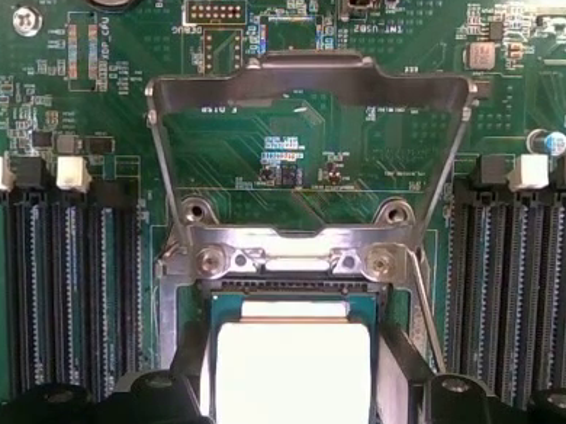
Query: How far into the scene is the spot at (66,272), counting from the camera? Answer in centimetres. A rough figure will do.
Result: 16 cm.
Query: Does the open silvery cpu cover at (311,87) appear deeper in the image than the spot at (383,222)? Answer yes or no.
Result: No.
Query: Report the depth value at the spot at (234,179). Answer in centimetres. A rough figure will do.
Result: 16 cm.
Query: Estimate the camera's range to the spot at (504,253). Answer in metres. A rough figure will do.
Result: 0.16 m.
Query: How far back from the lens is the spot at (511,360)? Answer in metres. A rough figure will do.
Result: 0.17 m.
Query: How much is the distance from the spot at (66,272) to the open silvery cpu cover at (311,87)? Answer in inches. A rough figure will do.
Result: 4 in.
